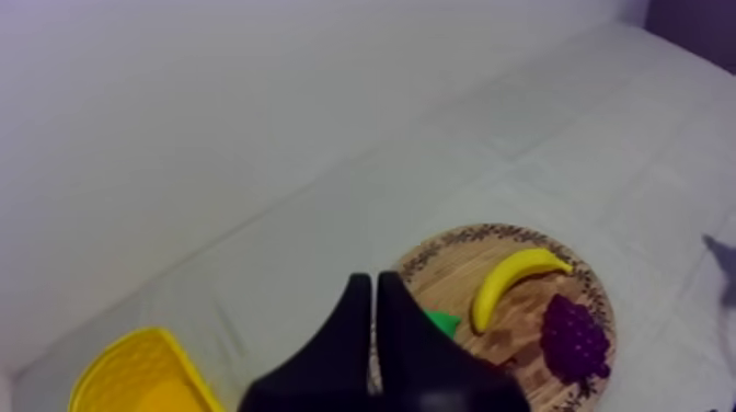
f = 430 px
What is the distance between the camera and the surface at 326,272? (Unit: inches) Just the number.
24.1
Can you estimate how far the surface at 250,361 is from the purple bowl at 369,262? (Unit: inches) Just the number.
no purple bowl in view
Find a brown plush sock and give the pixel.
brown plush sock not found
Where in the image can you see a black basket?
can't see any black basket
How far away from the viewer does the surface at 458,36 sit? (Unit: inches) Just the number.
29.3
